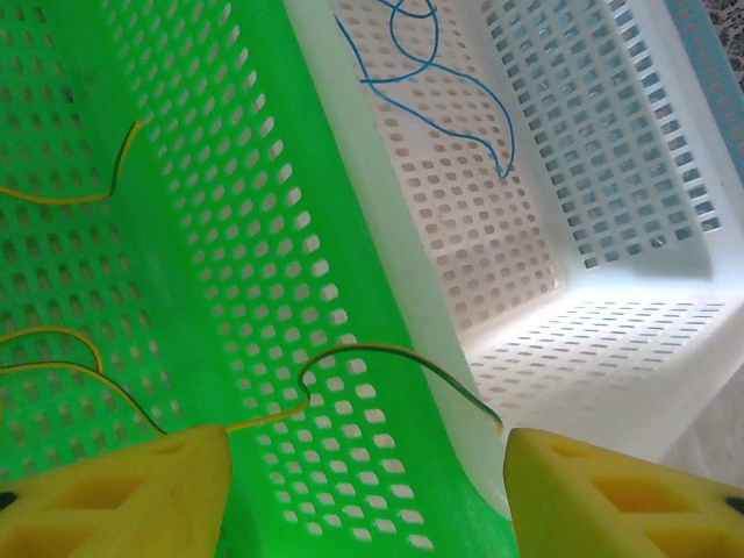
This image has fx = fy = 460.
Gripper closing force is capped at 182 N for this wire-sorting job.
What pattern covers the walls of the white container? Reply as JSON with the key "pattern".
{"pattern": "rows of small holes"}
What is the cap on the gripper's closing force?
182 N
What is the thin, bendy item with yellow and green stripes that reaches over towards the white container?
A wire
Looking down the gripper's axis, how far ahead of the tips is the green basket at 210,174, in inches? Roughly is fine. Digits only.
3
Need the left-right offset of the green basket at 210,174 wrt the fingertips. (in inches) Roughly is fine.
left 2
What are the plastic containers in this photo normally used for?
Holding or storing items
